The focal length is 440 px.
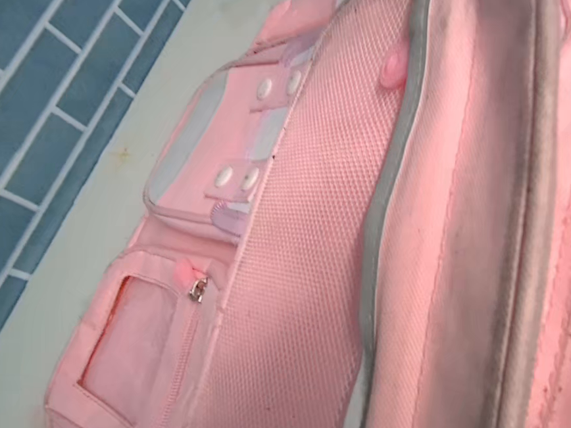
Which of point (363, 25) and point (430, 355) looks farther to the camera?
point (363, 25)

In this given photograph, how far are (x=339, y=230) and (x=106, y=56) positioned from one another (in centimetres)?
47.8

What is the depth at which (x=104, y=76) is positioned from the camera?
557mm

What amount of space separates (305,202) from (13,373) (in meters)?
0.388

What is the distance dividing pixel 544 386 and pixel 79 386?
0.273m

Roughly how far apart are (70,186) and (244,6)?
0.835 feet

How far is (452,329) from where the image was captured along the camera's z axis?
0.097m

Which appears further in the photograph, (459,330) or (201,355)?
(201,355)

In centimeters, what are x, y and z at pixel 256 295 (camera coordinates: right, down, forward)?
(-0.9, 3.1, 18.4)

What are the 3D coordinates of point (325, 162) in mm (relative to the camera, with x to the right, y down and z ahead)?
(16, -18, 170)

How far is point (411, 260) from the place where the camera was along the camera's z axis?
0.361 feet

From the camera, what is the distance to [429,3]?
13.0 centimetres

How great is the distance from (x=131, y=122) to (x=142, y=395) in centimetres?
33.2

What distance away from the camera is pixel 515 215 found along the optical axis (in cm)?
8.8

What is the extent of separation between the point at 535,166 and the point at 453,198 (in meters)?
0.025

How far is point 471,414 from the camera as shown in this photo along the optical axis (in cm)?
8.6

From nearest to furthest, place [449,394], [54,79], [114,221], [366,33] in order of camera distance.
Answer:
[449,394], [366,33], [114,221], [54,79]

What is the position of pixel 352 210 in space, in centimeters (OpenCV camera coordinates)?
(2.3, -0.1, 14.8)

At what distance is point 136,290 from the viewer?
299 mm

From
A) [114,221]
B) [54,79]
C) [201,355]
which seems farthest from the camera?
[54,79]

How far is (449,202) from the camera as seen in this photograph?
10.8 cm

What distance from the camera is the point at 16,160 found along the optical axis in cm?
51.2

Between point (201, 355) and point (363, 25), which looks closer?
point (363, 25)
